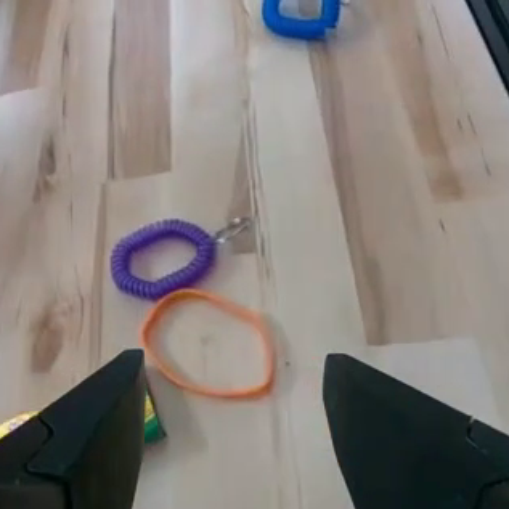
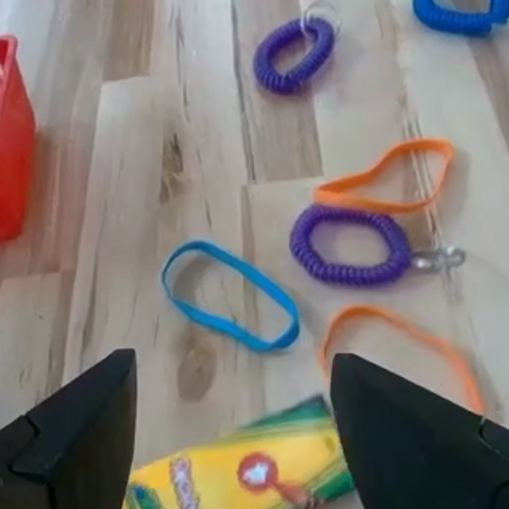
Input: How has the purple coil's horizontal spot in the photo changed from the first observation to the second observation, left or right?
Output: right
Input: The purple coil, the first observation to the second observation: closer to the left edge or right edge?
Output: right edge
